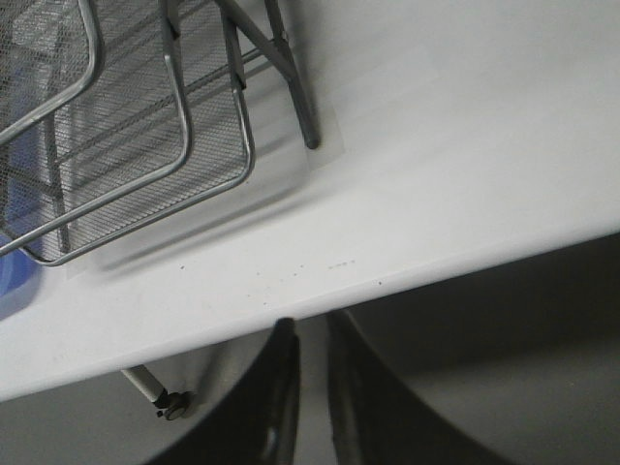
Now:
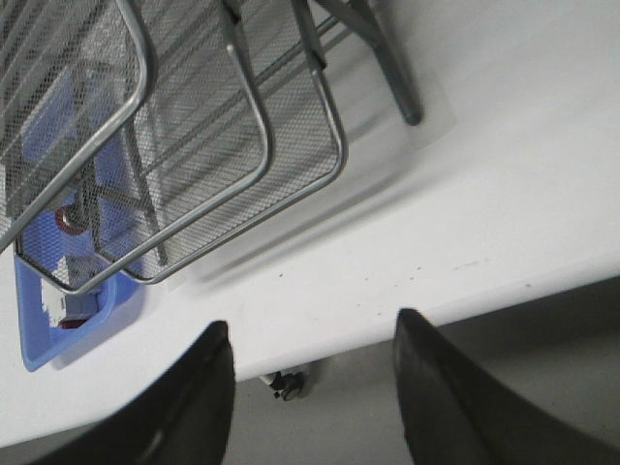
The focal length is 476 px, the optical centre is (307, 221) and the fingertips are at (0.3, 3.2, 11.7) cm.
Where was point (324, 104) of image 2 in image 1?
[240, 118]
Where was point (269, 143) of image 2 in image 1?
[189, 140]
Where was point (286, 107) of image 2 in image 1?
[207, 117]
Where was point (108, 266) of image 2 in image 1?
[9, 243]
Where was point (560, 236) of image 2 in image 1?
[407, 246]
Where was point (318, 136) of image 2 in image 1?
[231, 146]
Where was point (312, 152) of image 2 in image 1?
[223, 161]
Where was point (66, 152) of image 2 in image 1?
out of view
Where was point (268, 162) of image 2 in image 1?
[186, 157]
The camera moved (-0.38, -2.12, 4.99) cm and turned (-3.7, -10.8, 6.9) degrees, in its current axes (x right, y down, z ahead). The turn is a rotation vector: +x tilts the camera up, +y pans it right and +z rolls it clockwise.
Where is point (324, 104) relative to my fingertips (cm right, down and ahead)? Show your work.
Match in image 1: (240, 118)
Lens distortion: small
Corrected for the turn = (240, 118) rotated by (3.7, 10.8, -6.9) degrees = (316, 90)
Disparity in y = 90 − 104 = -14 px
Pixels from centre = 90 − 221 = -131 px
Depth = (focal length × move down − pixels from centre × move ahead) ÷ disparity = (476 × (-2.12) − (-131) × 4.99) ÷ (-14) = (-1009.12 − (-653.69)) ÷ (-14) = -355.43 ÷ (-14) = 25.4 cm
Right of the camera = (x − centre x) × depth ÷ focal length = (324 − 307) × 25.4 ÷ 476 = 0.9 cm
Down from the camera = (y − centre y) × depth ÷ focal length = (104 − 221) × 25.4 ÷ 476 = -6.2 cm
From the fingertips = (right, down, depth) − fingertips = (0.9, -6.2, 25.4) − (0.3, 3.2, 11.7) = (0.6, -9.4, 13.7) cm
Would closing now pinch that exact spot? no
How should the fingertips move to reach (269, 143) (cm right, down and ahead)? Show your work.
Match in image 1: (189, 140)
Lens distortion: small
Corrected for the turn = (189, 140) rotated by (3.7, 10.8, -6.9) degrees = (270, 120)
Disparity in y = 120 − 143 = -23 px
Pixels from centre = 120 − 221 = -101 px
Depth = (focal length × move down − pixels from centre × move ahead) ÷ disparity = (476 × (-2.12) − (-101) × 4.99) ÷ (-23) = (-1009.12 − (-503.99)) ÷ (-23) = -505.13 ÷ (-23) = 22.0 cm
Right of the camera = (x − centre x) × depth ÷ focal length = (269 − 307) × 22.0 ÷ 476 = -1.8 cm
Down from the camera = (y − centre y) × depth ÷ focal length = (143 − 221) × 22.0 ÷ 476 = -3.6 cm
From the fingertips = (right, down, depth) − fingertips = (-1.8, -3.6, 22.0) − (0.3, 3.2, 11.7) = (-2.1, -6.8, 10.3) cm
Would closing now pinch that exact spot? no
